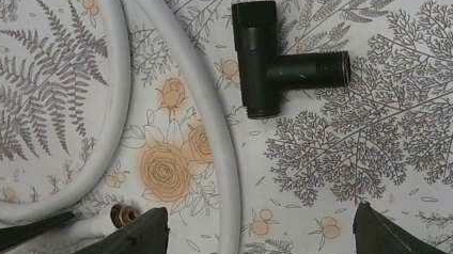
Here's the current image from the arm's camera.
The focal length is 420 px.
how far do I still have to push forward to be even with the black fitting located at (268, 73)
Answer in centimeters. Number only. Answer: 10.5
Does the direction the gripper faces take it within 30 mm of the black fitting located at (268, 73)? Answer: Yes.
